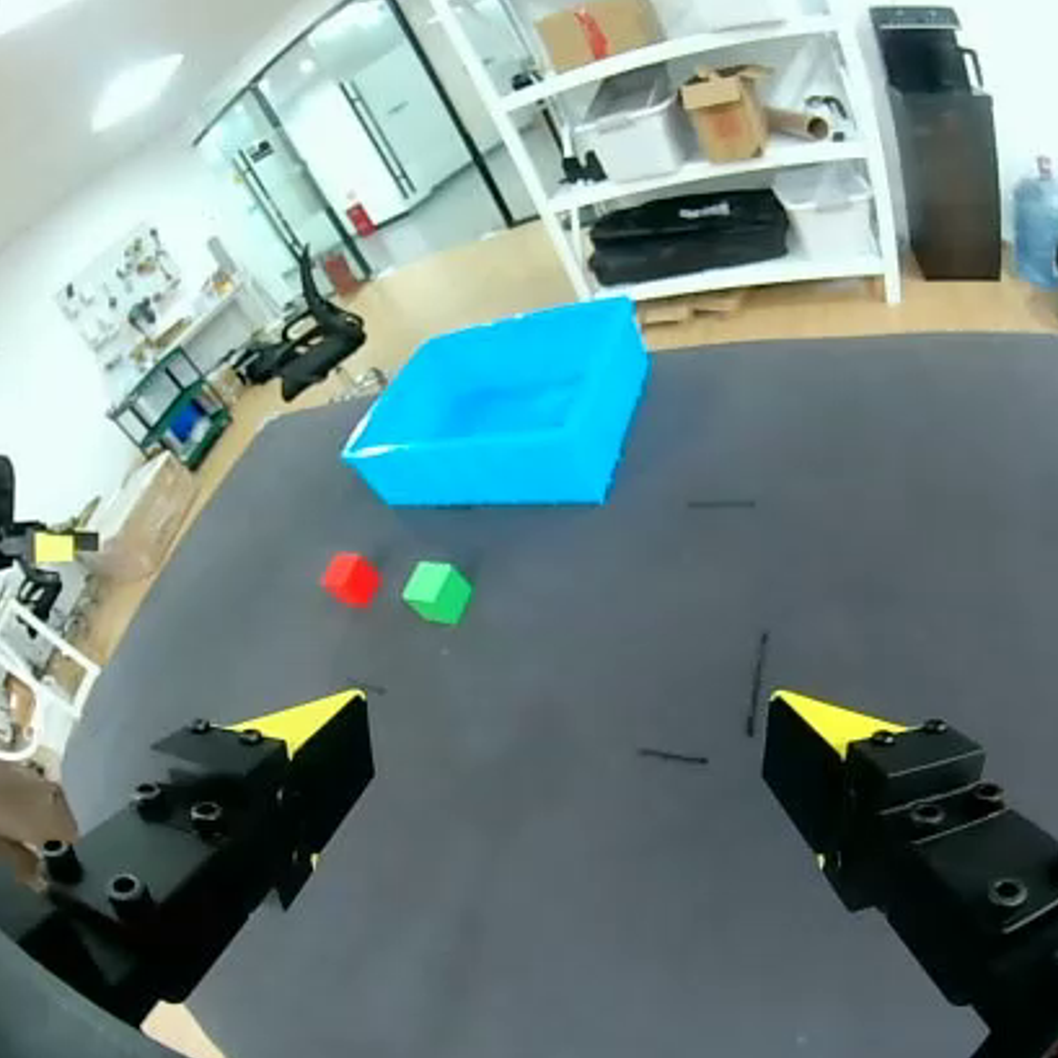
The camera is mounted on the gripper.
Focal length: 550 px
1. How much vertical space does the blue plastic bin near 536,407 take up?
7 cm.
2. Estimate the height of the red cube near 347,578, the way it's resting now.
3 cm.
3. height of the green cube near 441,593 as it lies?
3 cm.
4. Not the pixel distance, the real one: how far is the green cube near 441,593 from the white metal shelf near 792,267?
168 cm.
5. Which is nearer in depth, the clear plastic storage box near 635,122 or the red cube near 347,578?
The red cube.
